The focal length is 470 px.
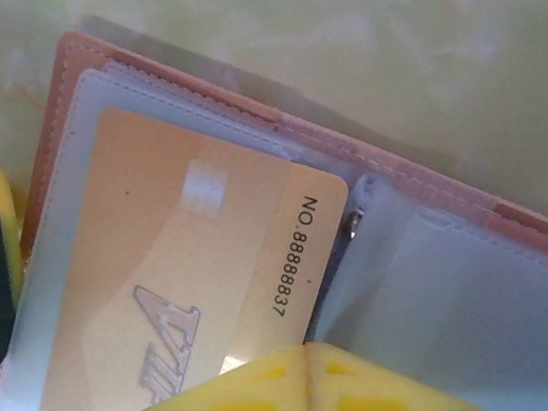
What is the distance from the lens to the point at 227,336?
10.3 cm

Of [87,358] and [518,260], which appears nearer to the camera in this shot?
[518,260]

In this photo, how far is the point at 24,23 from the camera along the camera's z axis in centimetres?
12.3

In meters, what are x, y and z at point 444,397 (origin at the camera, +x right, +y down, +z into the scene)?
(0.025, 0.028, 0.070)

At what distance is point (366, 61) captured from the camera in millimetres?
92

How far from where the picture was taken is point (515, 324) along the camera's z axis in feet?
0.288

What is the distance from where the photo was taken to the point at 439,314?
9.3 cm

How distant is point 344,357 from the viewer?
0.277 ft

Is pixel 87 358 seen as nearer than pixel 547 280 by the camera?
No

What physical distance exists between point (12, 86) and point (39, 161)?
0.073 ft

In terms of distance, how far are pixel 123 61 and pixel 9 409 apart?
0.299 feet

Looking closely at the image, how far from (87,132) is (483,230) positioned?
0.087 metres

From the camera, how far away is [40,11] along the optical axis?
12.1 cm

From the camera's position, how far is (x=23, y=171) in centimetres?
13.0

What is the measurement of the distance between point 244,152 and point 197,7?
1.40 inches

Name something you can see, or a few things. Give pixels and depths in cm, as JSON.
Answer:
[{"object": "open card holder", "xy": [474, 302], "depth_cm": 9.0}, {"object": "orange credit card", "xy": [172, 290], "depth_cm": 10.5}]

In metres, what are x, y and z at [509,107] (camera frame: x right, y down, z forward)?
(0.043, -0.018, 0.083)

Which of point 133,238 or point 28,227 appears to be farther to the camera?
point 28,227
